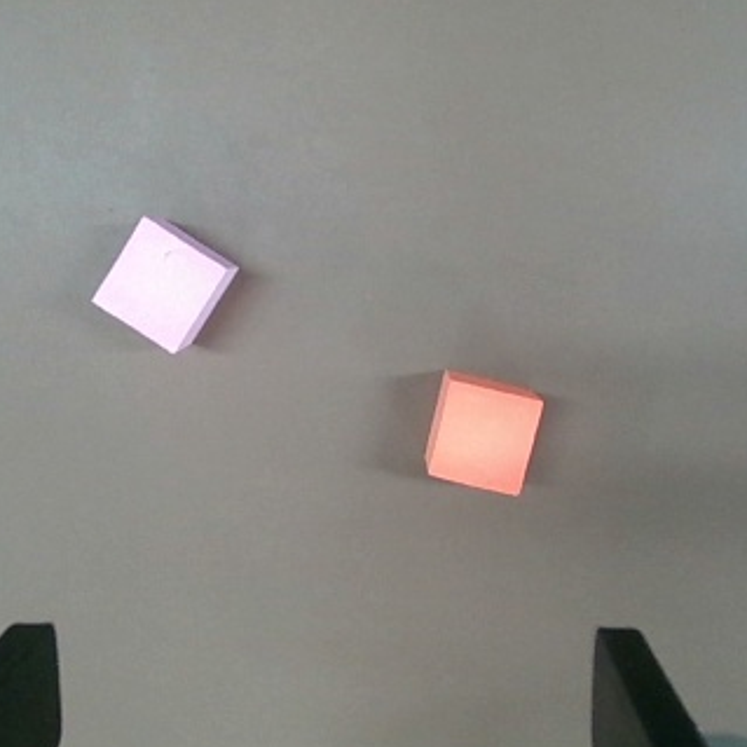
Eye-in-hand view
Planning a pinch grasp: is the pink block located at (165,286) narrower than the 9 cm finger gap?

yes

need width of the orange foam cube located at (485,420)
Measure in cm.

6.3 cm

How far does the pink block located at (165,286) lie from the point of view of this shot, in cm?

55.7 cm

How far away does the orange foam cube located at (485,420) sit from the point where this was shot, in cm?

56.3 cm

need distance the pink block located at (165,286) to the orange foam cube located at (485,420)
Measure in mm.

214 mm

